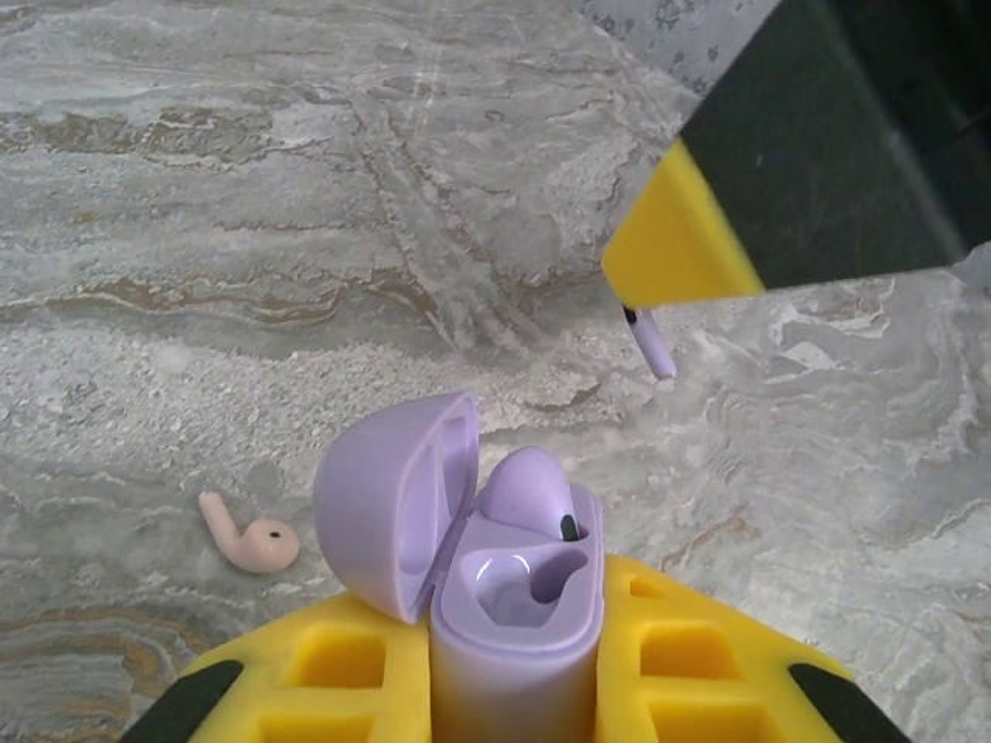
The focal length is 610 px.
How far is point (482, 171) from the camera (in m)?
0.338
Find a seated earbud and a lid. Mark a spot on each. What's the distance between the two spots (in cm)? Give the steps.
Seated earbud: at (528, 488), depth ~ 8.6 cm
Lid: at (397, 479), depth ~ 6.7 cm
Offset across the image ~ 1.6 cm
Depth offset = 8.6 - 6.7 = 1.9 cm
Total distance = sqrt(offset across the image**2 + depth offset**2) = sqrt(1.6**2 + 1.9**2) = 2.5 cm
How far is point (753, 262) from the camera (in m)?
0.110
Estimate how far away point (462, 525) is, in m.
0.087
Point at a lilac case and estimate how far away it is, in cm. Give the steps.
Location: (408, 537)
Edges: (332, 568), (603, 568)
Size in the image = 603 - 332 = 271 px
True size ~ 3.4 cm
Distance = focal length * true size / size in the image = 610 * 3.4 / 271 = 7.7 cm
